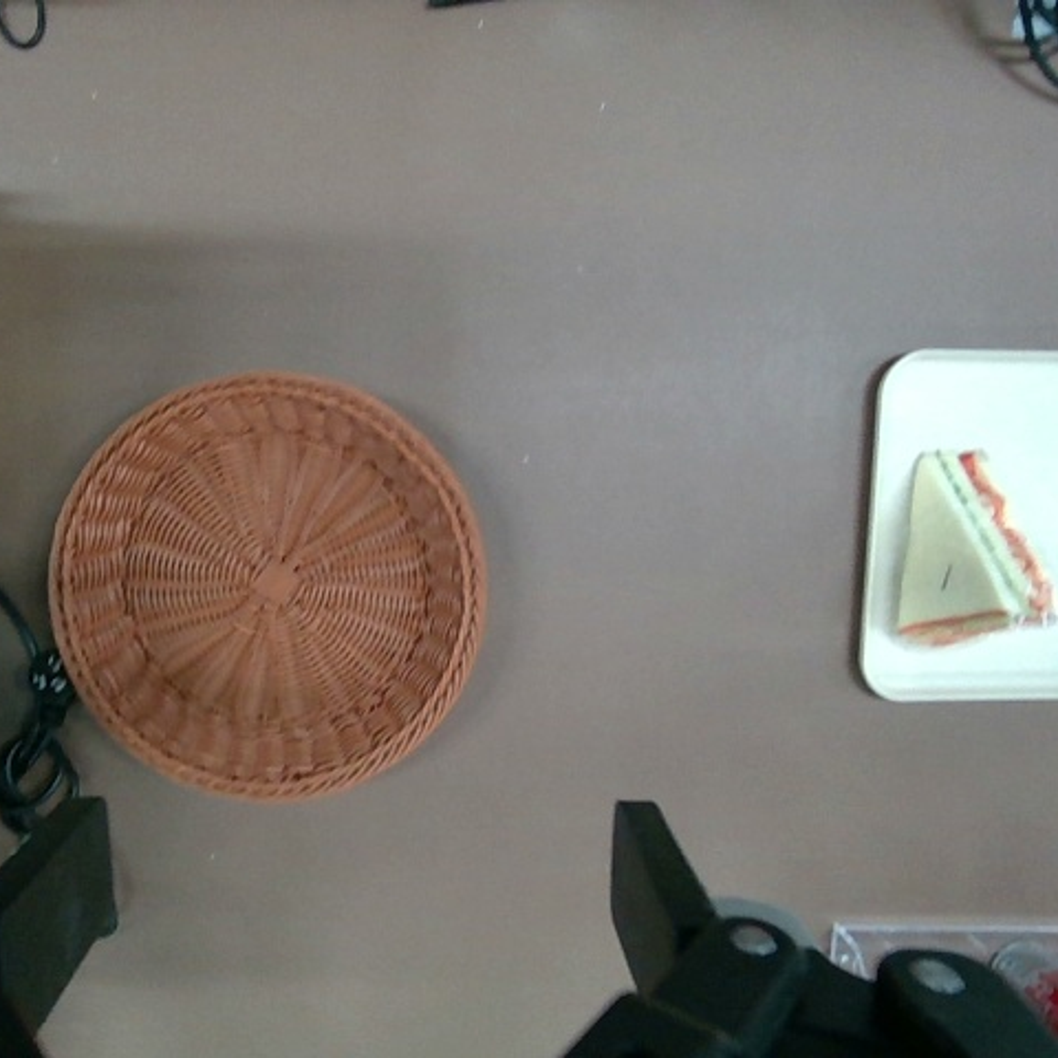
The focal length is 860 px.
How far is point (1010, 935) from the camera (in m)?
0.69
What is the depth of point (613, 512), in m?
0.64
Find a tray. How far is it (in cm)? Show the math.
Position in the image: (1050, 413)
Endpoints: (995, 351), (995, 697)
Size in pixels = 697 - 351 = 346 px
Physical size ≈ 26.7 cm
Distance from the camera = focal length × physical size / size in pixels = 860 × 26.7 / 346 = 66.4 cm
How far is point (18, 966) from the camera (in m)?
0.12
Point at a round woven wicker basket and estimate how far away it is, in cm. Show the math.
Position in the image: (265, 578)
Endpoints: (51, 586), (483, 586)
Size in pixels = 483 - 51 = 432 px
Physical size ≈ 28.8 cm
Distance from the camera = focal length × physical size / size in pixels = 860 × 28.8 / 432 = 57.3 cm
